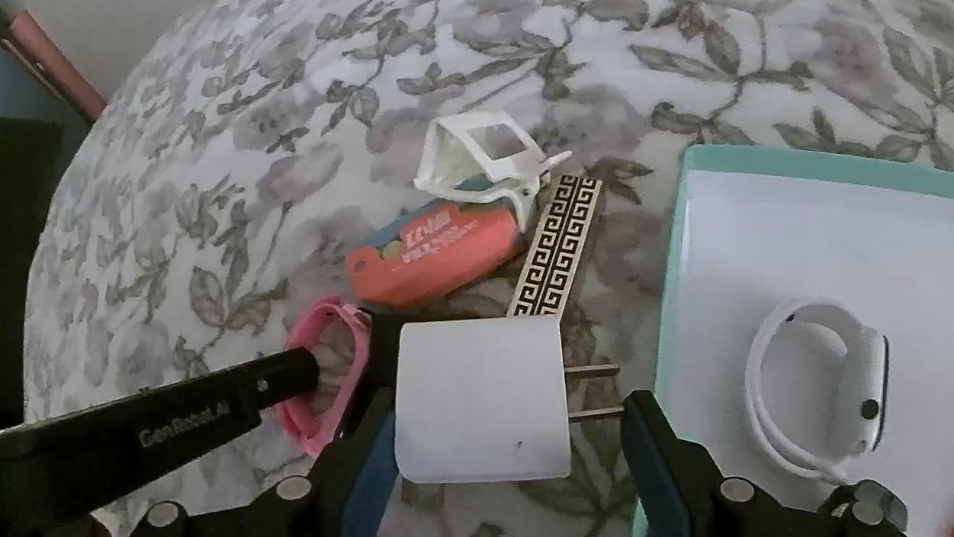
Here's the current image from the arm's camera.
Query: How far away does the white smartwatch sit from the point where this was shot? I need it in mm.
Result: 101
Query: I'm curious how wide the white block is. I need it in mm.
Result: 41
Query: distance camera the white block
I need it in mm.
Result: 106
